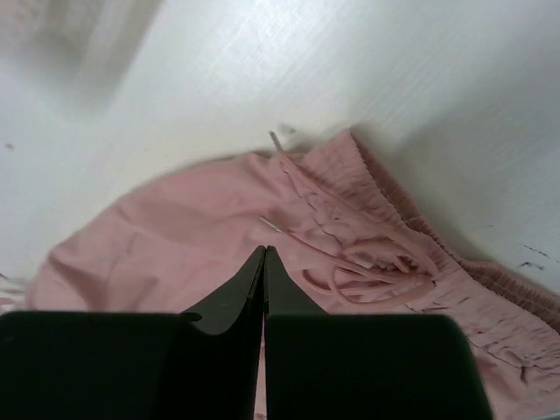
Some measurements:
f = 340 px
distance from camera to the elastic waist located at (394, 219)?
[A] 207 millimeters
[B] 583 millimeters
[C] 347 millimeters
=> [A] 207 millimeters
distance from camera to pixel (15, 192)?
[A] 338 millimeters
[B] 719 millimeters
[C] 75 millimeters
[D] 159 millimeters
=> [A] 338 millimeters
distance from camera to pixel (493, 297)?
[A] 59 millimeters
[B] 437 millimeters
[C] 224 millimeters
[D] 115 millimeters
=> [C] 224 millimeters
